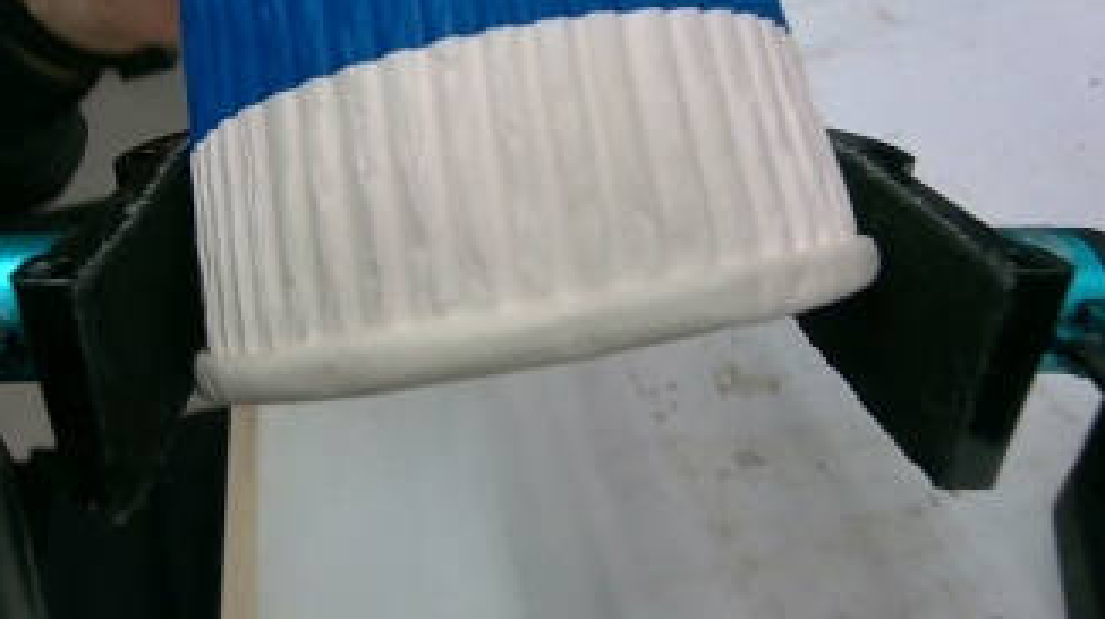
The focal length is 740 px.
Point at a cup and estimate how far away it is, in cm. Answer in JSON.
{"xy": [491, 124], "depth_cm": 6.7}
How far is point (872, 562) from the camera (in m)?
0.206
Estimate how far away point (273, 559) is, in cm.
23.7
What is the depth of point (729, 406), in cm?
25.2
